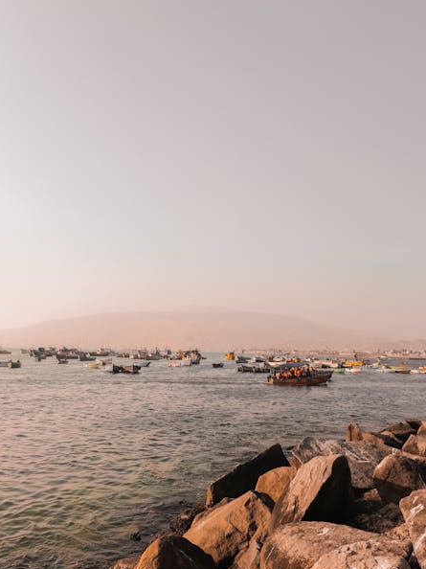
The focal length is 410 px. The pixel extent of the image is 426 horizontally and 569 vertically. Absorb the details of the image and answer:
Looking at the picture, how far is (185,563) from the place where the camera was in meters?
6.60

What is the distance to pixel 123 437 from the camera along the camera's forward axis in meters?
22.2

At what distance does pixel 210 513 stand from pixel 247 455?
9112mm

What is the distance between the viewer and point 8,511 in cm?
1218

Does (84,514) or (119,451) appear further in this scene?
(119,451)

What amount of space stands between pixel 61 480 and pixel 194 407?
2038 centimetres

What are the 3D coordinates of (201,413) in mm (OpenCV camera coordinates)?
(-869, 9989, 31420)

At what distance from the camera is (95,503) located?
12.8m

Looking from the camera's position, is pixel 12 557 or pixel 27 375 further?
pixel 27 375

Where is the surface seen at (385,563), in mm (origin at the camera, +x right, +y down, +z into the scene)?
(2237, 3642, 5252)

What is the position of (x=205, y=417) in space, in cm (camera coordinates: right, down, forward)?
(-54, 969, 2959)

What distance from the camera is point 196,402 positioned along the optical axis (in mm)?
37812

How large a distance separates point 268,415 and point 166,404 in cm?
993

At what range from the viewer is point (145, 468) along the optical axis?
16.3 metres

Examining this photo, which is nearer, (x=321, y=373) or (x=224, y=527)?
(x=224, y=527)

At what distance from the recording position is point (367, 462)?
10861 mm

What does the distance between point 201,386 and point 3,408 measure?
86.8 ft

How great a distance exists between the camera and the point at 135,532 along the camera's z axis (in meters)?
10.9

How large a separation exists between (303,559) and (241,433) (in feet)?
59.4

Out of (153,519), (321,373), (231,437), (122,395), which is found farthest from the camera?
(321,373)

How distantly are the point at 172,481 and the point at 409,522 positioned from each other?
10096mm

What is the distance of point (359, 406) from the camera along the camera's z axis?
37.8 meters

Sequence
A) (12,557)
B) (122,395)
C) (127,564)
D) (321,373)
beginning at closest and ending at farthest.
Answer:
(127,564)
(12,557)
(122,395)
(321,373)
